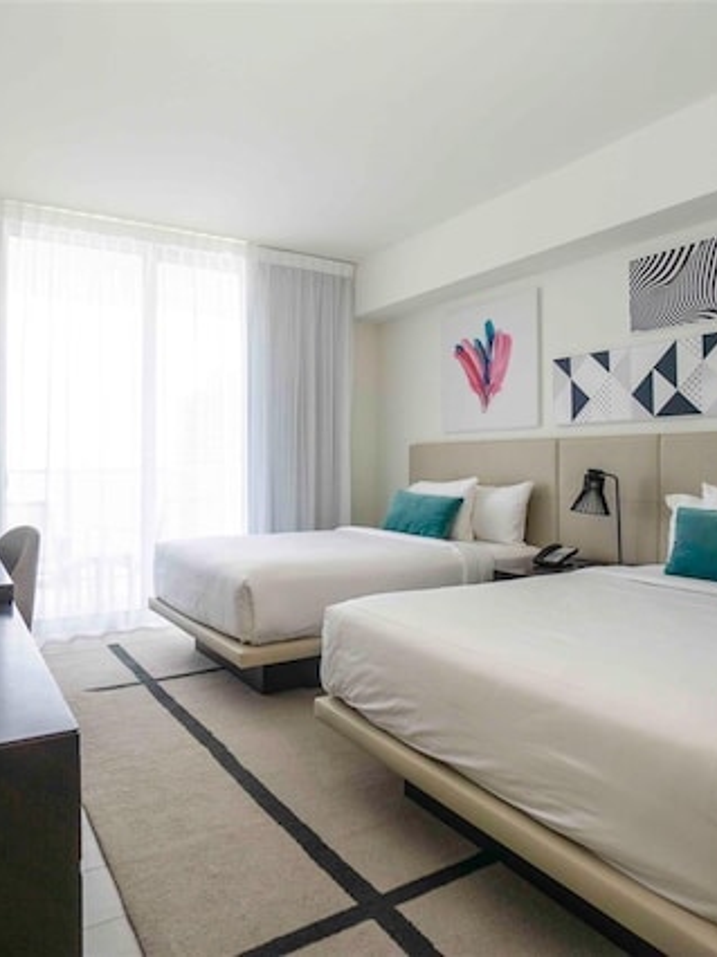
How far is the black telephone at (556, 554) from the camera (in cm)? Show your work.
Edges: (535, 554), (576, 558)
True span parallel to the image plane ≈ 22.3 cm
Span in the image = sqrt((576 - 535)^2 + (558 - 554)^2) = 41 px
Focal length ≈ 630 px
Distance = focal length * true span / span in the image = 630 * 22.3 / 41 = 342.7 cm
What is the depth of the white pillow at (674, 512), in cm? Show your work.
Edges: (670, 494), (671, 561)
True span parallel to the image plane ≈ 32.3 cm
Span in the image = sqrt((671 - 670)^2 + (561 - 494)^2) = 67 px
Distance = focal length * true span / span in the image = 630 * 32.3 / 67 = 303.7 cm
